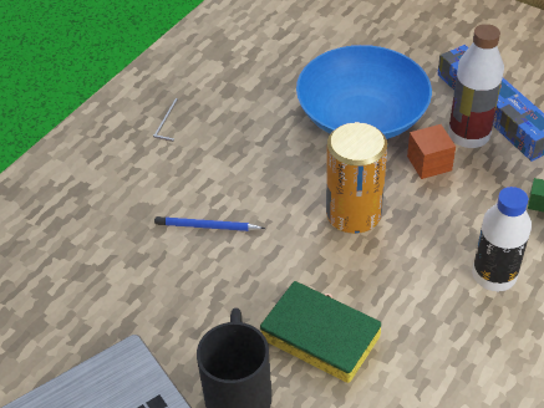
dist the sponge located at <321, 331> to the bottle located at <503, 241> = 211 mm
depth of the block located at <431, 151> = 1103 mm
sensor-to-bottle located at <503, 241> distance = 950 mm
3D distance between the spot at pixel <371, 345> and the block located at <431, 151> = 271 mm
the sponge located at <321, 331> range from camera = 957 mm
farther from camera (the spot at pixel <91, 78> vs the can located at <355, 177>) = The spot at pixel <91, 78>
